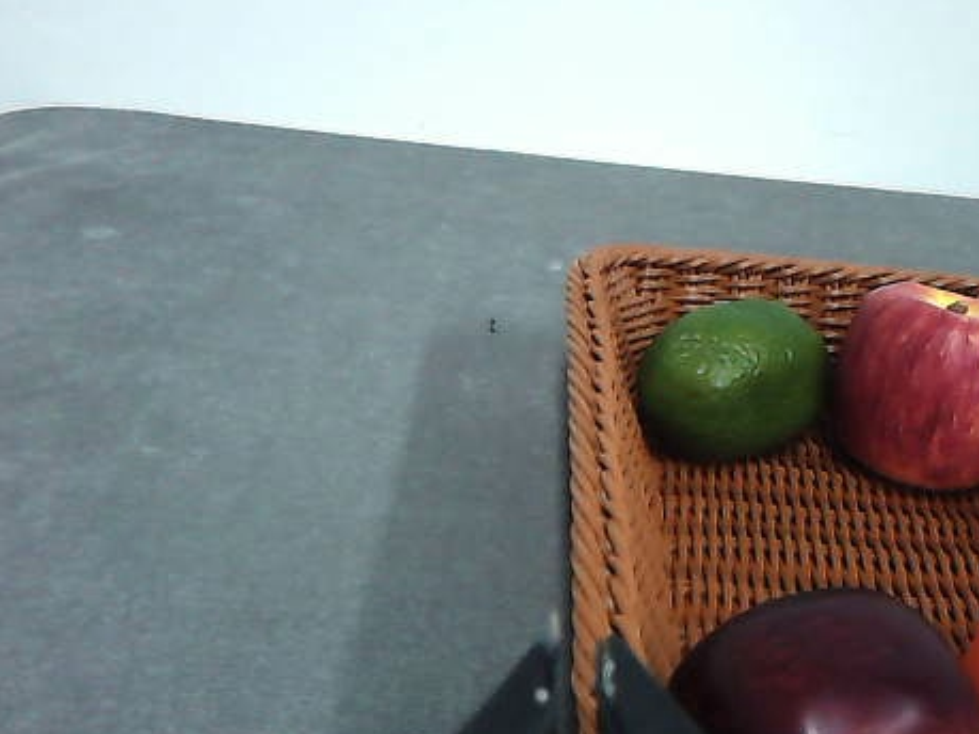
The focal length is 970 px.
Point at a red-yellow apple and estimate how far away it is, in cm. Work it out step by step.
Location: (937, 368)
Edge pixels: (915, 485), (959, 294)
Span in the image = √((959 − 915)² + (485 − 294)²) = 196 px
True span ≈ 7.0 cm
Depth = focal length × true span / span in the image = 970 × 7.0 / 196 = 34.6 cm
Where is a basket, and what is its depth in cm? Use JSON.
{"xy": [677, 543], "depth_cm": 32.3}
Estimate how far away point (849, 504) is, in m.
0.354
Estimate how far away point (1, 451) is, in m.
0.345
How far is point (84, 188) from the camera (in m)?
0.566
